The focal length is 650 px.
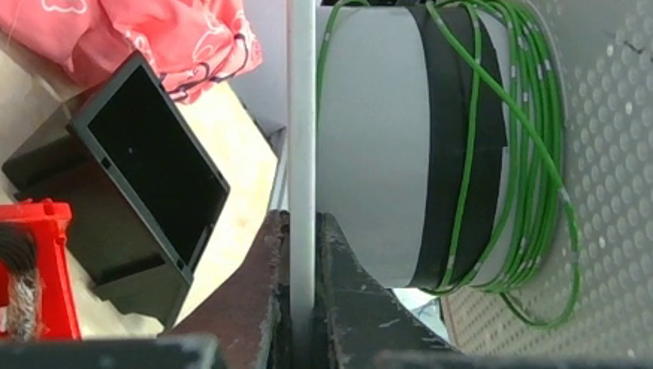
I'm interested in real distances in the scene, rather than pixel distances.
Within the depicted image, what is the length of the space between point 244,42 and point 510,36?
1.708 ft

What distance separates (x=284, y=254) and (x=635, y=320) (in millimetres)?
68

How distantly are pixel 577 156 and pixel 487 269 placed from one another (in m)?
0.038

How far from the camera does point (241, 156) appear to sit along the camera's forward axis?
2.524ft

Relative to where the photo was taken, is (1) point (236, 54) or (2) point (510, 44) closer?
(2) point (510, 44)

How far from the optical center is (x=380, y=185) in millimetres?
154

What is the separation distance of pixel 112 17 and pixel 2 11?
0.078m

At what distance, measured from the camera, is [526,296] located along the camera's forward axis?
0.551ft

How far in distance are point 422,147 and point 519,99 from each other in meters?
0.026

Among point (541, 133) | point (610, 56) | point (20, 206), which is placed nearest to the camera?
point (610, 56)

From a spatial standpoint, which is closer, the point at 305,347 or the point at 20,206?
the point at 305,347

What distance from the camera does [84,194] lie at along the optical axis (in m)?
0.426

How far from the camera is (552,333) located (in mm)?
157

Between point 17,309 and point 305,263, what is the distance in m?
0.338

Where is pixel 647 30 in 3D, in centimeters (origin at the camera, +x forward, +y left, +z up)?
(11.9, -5.9, 2.8)

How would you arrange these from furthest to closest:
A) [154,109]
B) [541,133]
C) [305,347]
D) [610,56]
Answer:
1. [154,109]
2. [541,133]
3. [610,56]
4. [305,347]

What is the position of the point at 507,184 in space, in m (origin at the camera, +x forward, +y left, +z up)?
(0.155, -0.043, 0.000)

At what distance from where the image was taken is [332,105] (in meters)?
0.152

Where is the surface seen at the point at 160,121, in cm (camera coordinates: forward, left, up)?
(50.8, 13.2, 5.0)

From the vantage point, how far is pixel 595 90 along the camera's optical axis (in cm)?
13.6

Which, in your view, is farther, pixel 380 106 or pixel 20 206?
pixel 20 206

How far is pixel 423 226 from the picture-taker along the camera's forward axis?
159 mm

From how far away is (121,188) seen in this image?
1.370 feet
